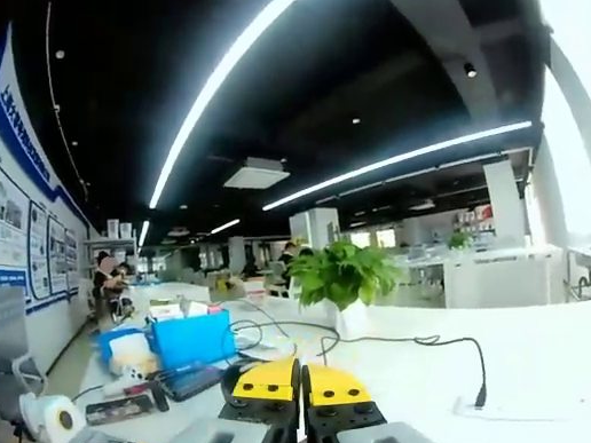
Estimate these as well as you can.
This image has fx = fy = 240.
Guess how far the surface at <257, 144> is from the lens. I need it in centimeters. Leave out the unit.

346.9

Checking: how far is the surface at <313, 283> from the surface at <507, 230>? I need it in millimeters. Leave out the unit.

4944

